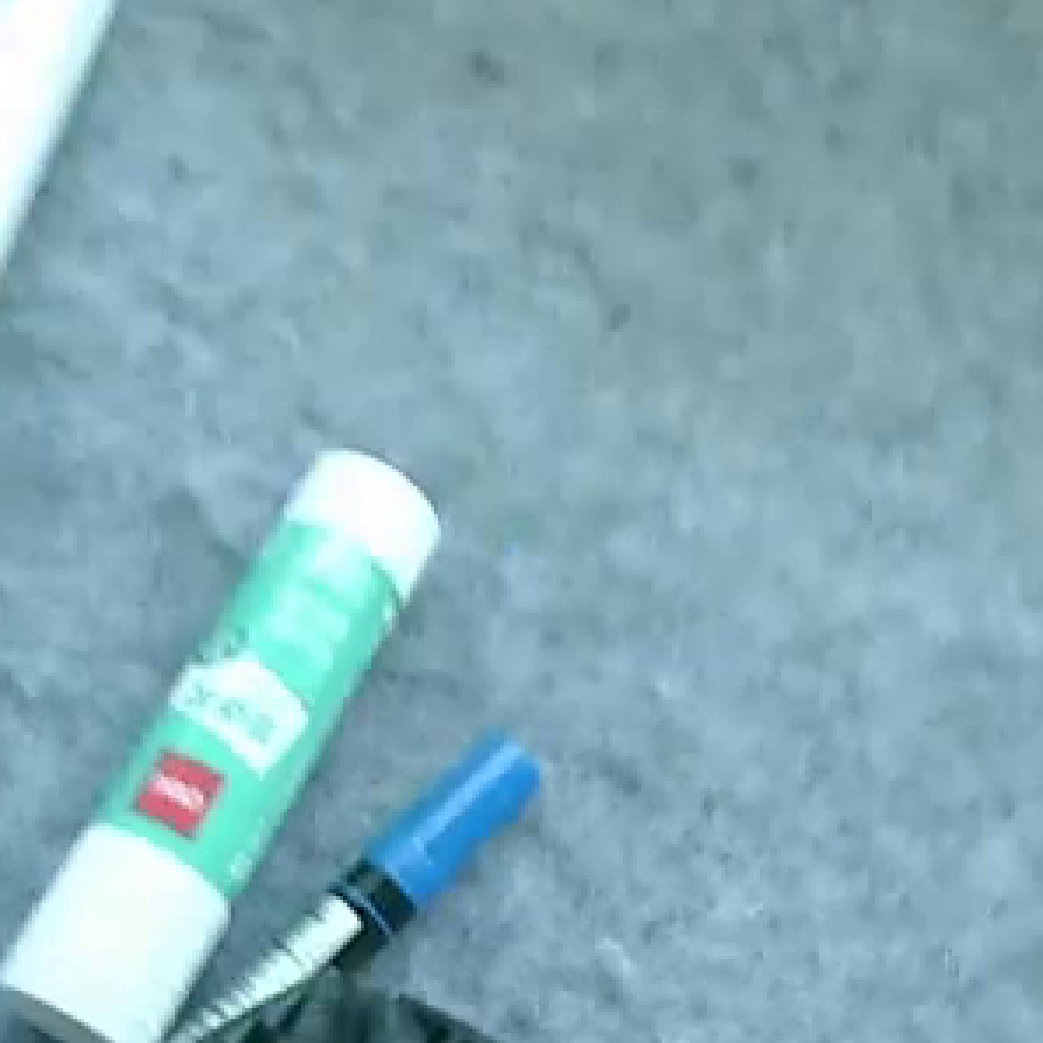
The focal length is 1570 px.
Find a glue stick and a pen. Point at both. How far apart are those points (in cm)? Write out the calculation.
Glue stick: at (229, 754), depth ≈ 18.4 cm
Pen: at (425, 841), depth ≈ 19.3 cm
Offset in the image plane ≈ 2.5 cm
Depth offset = 19.3 − 18.4 = 0.9 cm
Straight-line distance = √(offset in the image plane² + depth offset²) = √(2.5² + 0.9²) = 2.7 cm
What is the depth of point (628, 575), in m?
0.22
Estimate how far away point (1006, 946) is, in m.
0.21
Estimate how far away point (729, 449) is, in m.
0.23
